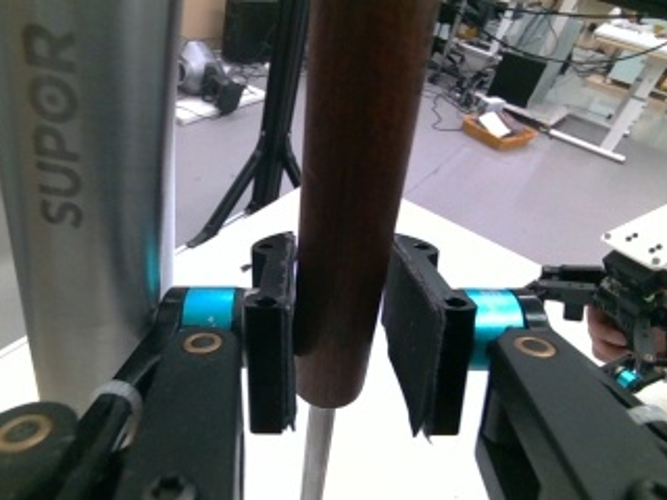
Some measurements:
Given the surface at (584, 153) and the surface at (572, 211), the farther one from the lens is the surface at (584, 153).
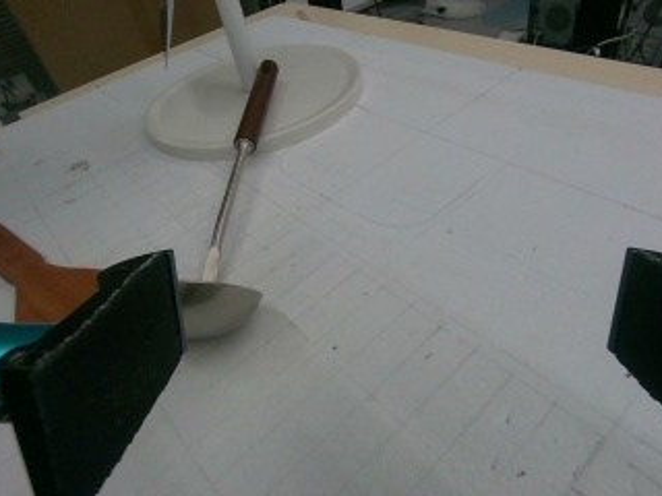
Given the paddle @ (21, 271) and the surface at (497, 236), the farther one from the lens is the paddle @ (21, 271).
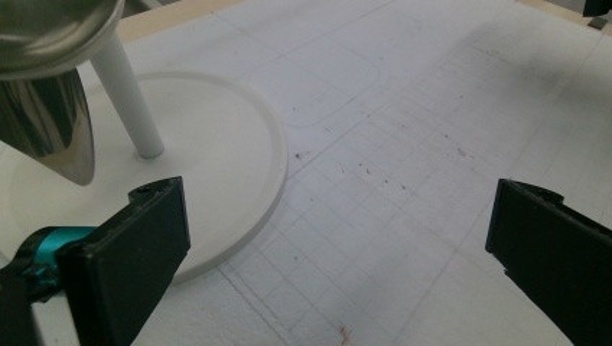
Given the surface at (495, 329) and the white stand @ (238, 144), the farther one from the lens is the white stand @ (238, 144).
